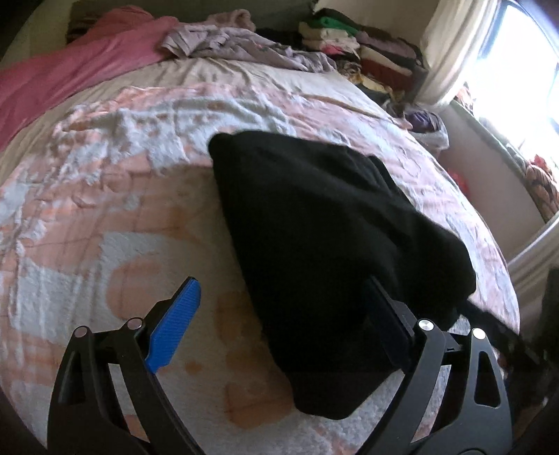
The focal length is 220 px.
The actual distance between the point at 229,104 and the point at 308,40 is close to 150.1 cm.
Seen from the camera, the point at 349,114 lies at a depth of 46.8 cm.
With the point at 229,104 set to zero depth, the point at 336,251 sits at -19.0 cm.
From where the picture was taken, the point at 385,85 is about 127.8 cm away.
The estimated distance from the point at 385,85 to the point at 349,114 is 131.6 cm.
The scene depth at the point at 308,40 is 118.6 cm.
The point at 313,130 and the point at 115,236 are 33.0 cm apart.
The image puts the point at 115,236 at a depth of 14.8 cm.
